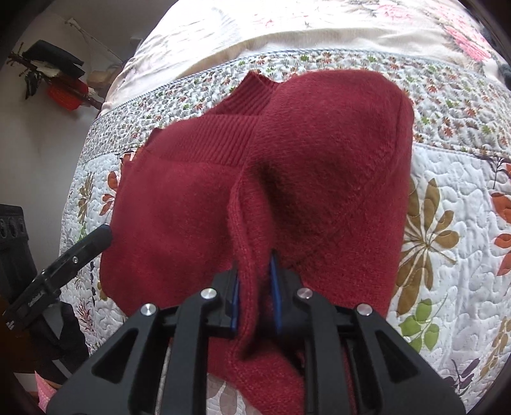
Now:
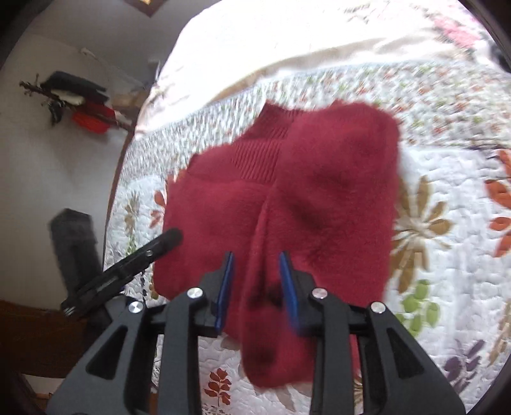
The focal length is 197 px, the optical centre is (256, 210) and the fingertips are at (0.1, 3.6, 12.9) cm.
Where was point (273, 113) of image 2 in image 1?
[255, 83]
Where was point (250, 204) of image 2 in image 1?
[215, 191]
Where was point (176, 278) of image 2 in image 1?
[123, 281]
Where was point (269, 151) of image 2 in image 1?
[245, 128]
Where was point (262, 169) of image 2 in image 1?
[234, 149]
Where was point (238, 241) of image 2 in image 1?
[199, 237]
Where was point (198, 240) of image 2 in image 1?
[151, 234]
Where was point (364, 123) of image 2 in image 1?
[375, 94]
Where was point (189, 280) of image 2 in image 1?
[139, 284]
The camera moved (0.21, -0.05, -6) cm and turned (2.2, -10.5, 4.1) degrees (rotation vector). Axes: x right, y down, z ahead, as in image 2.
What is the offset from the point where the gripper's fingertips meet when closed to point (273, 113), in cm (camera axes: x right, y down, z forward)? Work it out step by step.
In image 1: (255, 83)
Lens distortion: too large to triangulate
Estimated depth ≈ 27.0 cm
Right of the camera ≈ 2.5 cm
Down from the camera ≈ -14.6 cm
Offset = (right, down, depth) − fingertips = (2.5, -14.6, 27.0) − (0.1, 3.6, 12.9) = (2.4, -18.2, 14.1) cm
Between the fingers? no
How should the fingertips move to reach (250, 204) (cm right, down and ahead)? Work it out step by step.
In image 1: (215, 191)
Lens distortion: small
Without the rotation = (215, 191) rotated by (-2.2, 10.5, -4.1) degrees = (251, 201)
Parallax in y = 201 − 204 = -3 px, too small to triangulate
Estimated depth ≈ 25.3 cm
Right of the camera = (x − centre x) × depth / focal length = (250 − 256) × 25.3 / 197 = -0.8 cm
Down from the camera = (y − centre y) × depth / focal length = (204 − 210) × 25.3 / 197 = -0.8 cm
Offset = (right, down, depth) − fingertips = (-0.8, -0.8, 25.3) − (0.1, 3.6, 12.9) = (-0.9, -4.4, 12.4) cm
Between the fingers? no
